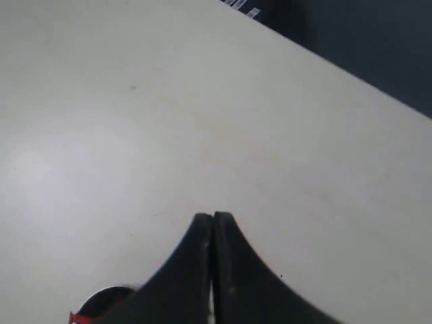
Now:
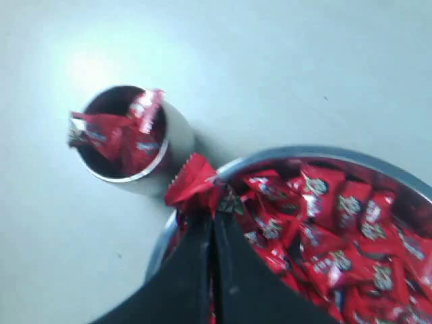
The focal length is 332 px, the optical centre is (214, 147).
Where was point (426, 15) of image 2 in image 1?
[350, 208]
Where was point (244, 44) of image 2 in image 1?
hidden
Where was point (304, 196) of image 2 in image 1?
out of view
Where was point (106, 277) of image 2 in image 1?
out of view
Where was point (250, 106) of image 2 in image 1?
hidden
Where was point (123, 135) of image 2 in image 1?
out of view
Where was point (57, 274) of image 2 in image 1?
out of view
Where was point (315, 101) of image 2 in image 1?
hidden
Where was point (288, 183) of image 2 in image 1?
out of view
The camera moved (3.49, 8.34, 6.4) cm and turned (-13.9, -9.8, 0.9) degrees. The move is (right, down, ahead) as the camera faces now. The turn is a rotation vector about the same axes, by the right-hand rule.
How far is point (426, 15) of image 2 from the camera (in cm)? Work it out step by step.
Match in image 1: (350, 208)
Lens distortion: small
Without the rotation = (350, 208) rotated by (13.9, 9.8, -0.9) degrees = (420, 126)
Disparity in y = 126 − 15 = 111 px
Pixels from centre = 126 − 147 = -21 px
Depth = (focal length × move down − pixels from centre × move ahead) / disparity = (332 × 8.34 − (-21) × 6.4) / 111 = (2768.88 − (-134.4)) / 111 = 2903.28 / 111 = 26.2 cm
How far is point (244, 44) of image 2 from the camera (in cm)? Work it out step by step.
Match in image 1: hidden, so can't triangulate
Depth ≈ 29.8 cm
